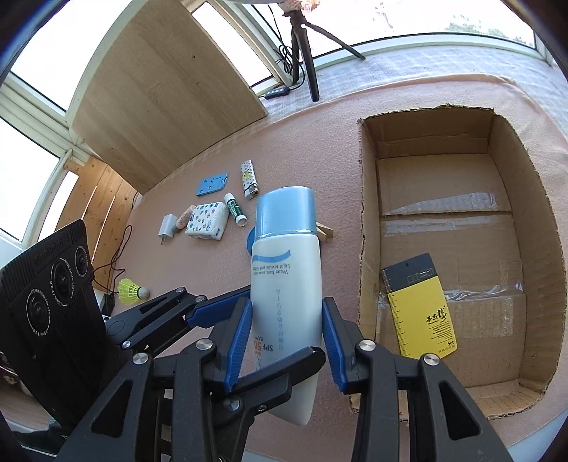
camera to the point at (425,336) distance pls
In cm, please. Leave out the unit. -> 14.2
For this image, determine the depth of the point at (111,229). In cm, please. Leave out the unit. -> 60.3
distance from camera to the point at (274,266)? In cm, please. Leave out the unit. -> 11.2
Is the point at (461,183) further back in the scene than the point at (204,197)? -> No.
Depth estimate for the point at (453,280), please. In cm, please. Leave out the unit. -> 14.9
